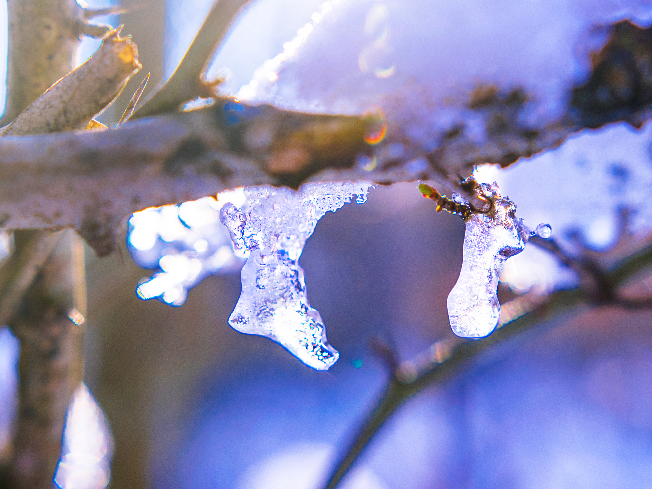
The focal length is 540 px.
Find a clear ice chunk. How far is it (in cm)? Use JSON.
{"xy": [280, 265], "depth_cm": 10.3}
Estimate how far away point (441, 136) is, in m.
0.07
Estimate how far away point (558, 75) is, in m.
0.07
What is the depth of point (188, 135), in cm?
7.4
